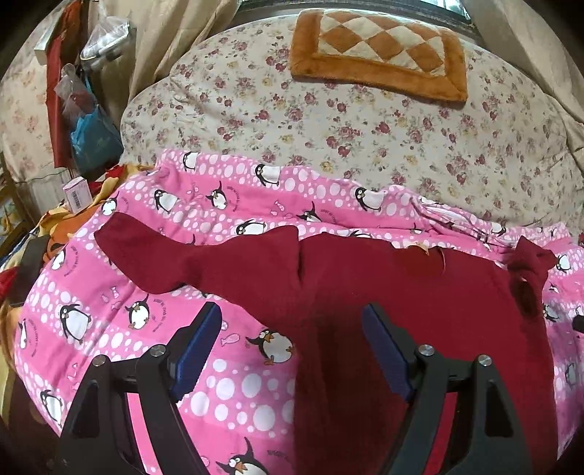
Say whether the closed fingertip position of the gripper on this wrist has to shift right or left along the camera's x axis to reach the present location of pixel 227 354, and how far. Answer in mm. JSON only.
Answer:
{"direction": "left", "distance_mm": 65}

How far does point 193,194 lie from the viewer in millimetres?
425

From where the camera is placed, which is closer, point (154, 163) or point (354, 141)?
point (354, 141)

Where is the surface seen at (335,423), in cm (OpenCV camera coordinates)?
(3.5, 14.4, 13.7)

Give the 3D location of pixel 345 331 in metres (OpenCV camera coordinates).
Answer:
(0.053, 0.087, 0.208)

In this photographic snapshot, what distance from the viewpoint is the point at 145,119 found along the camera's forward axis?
1.545ft

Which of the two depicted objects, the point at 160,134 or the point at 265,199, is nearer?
the point at 265,199

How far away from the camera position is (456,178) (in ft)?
1.166

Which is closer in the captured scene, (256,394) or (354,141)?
(256,394)

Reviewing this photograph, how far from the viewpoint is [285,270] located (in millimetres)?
237

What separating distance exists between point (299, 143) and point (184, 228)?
0.277 m

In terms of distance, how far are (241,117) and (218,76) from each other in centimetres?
13.6

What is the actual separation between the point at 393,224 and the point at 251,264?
264mm

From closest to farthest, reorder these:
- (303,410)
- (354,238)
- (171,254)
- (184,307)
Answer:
(303,410)
(184,307)
(171,254)
(354,238)

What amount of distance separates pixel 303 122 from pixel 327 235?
25.0 cm

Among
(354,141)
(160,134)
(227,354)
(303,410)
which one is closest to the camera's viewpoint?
(303,410)

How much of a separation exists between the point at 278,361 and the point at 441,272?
265 millimetres

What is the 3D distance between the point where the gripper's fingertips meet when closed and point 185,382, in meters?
0.079

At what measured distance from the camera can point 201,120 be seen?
1.514 ft

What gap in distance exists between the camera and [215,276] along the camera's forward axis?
0.273m

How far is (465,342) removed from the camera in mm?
180

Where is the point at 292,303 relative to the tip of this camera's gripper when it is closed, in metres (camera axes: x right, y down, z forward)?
(0.001, 0.024, 0.089)

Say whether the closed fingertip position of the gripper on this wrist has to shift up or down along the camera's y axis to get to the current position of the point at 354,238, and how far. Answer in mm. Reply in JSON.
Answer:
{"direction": "up", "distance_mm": 45}

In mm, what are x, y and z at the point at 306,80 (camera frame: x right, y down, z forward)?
(31, -347, 381)

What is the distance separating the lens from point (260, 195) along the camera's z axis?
0.413m

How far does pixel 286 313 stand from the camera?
0.702 feet

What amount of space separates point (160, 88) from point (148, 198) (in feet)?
1.331
